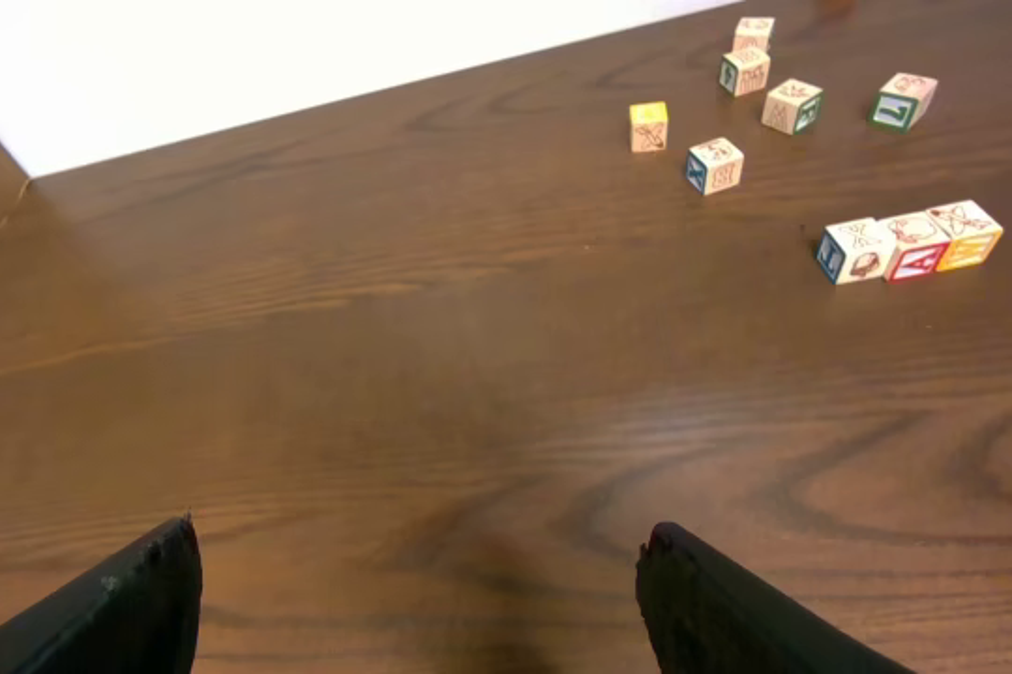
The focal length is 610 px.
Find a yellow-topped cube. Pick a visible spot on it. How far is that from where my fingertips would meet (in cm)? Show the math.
Where the fingertips would meet: at (414, 553), depth: about 9.5 cm
Yellow-topped cube: at (647, 115), depth: about 52.4 cm
Ahead = object depth - fingertip depth = 52.4 - 9.5 = 42.9 cm
Right of the fingertips: about 19.7 cm
Down from the fingertips: about -22.6 cm
Distance = sqrt(ahead^2 + right^2 + down^2) = sqrt(42.9^2 + 19.7^2 + (-22.6)^2) = 52.3 cm
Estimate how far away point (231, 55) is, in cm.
68.6
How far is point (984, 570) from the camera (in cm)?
28.8
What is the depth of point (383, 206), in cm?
58.1
